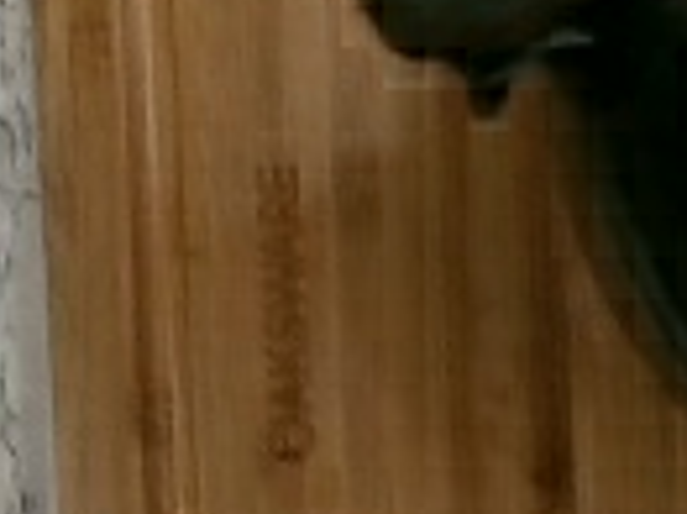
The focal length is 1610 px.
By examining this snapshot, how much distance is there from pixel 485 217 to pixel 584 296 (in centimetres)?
2.1

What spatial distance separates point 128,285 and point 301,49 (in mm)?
49

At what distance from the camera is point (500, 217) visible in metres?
0.267

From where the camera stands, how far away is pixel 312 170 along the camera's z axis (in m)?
0.271

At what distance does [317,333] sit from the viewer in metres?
0.268

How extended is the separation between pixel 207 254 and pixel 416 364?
40mm

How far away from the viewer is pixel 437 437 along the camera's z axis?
264 mm

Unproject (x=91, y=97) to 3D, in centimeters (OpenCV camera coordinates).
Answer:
(-4.3, -2.7, 27.5)

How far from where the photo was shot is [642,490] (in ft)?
0.854

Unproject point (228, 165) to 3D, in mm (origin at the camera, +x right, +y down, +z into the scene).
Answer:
(-19, -15, 272)

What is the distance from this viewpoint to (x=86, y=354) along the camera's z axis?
27.1 centimetres

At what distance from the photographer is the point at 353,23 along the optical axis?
0.273 m

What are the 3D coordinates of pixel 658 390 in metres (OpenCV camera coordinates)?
(0.050, 0.022, 0.262)

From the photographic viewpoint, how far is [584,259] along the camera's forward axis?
265 mm

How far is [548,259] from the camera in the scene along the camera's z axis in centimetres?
26.6
